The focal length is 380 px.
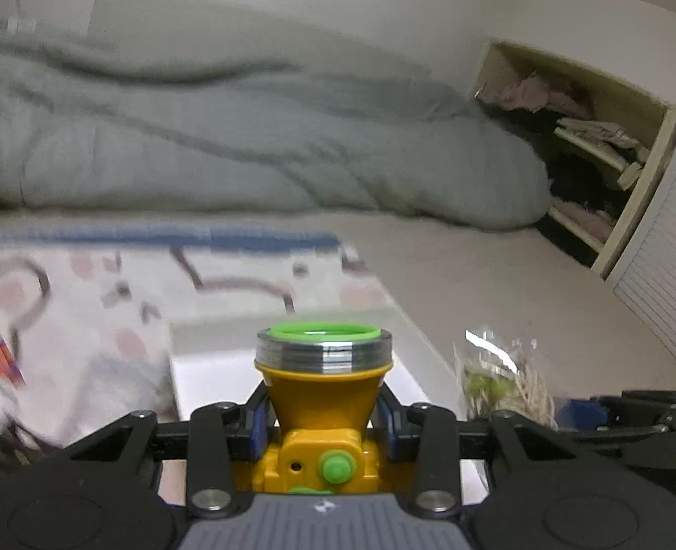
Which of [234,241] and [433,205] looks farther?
[433,205]

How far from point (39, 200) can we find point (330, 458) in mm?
665

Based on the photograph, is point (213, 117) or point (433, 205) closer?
point (213, 117)

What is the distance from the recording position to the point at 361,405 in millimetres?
112

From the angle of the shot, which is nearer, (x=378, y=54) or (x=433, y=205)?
(x=433, y=205)

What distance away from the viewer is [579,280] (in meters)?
0.95

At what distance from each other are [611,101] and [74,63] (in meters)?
1.77

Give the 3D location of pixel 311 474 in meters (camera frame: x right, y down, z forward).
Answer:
(-0.007, 0.057, 0.099)

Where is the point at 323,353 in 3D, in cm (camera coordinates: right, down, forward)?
(-0.4, 2.2, 10.5)

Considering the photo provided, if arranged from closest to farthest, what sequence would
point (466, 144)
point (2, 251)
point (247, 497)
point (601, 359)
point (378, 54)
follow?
point (247, 497) → point (2, 251) → point (601, 359) → point (466, 144) → point (378, 54)

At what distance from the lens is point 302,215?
75.2 centimetres

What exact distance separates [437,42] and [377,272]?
111.6 cm

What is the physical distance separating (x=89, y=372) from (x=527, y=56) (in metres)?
1.68

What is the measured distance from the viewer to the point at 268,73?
0.94 meters

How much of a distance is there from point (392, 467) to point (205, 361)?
313mm

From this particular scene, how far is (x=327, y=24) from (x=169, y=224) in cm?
91.6

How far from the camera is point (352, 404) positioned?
110 millimetres

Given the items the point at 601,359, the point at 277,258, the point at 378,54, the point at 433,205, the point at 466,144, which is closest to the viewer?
the point at 277,258

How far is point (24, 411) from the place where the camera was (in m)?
0.24

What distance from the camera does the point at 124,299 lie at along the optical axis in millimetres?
395

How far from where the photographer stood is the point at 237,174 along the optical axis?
26.24 inches

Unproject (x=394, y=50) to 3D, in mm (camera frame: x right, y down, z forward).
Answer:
(209, -813, 1194)

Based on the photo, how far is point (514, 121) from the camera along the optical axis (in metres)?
1.25
